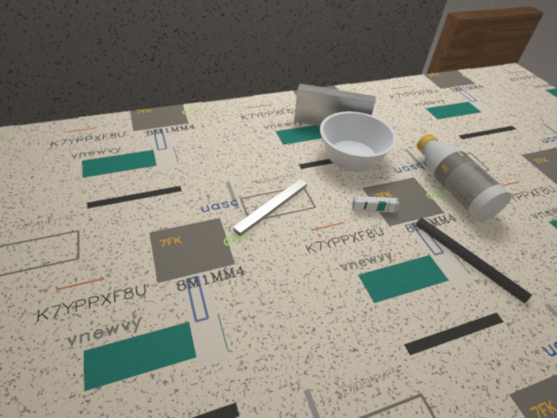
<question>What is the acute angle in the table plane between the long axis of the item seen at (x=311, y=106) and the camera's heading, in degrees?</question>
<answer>81°</answer>
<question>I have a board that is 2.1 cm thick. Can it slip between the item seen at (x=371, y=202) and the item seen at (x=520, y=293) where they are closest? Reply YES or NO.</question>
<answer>YES</answer>
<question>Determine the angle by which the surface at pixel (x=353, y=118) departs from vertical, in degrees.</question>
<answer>23°</answer>
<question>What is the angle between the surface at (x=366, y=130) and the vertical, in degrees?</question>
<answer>23°</answer>
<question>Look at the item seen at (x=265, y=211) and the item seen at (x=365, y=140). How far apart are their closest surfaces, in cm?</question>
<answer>6.2 cm</answer>
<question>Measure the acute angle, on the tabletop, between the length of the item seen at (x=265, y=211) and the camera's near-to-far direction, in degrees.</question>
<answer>39°</answer>
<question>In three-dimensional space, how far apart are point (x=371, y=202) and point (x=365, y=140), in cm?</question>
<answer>15.3 cm</answer>
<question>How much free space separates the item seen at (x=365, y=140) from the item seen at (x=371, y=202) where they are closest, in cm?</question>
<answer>5.9 cm</answer>
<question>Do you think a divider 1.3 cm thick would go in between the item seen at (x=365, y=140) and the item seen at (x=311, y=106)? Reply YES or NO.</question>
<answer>NO</answer>
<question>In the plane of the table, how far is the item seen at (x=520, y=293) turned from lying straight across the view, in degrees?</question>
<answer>49°</answer>
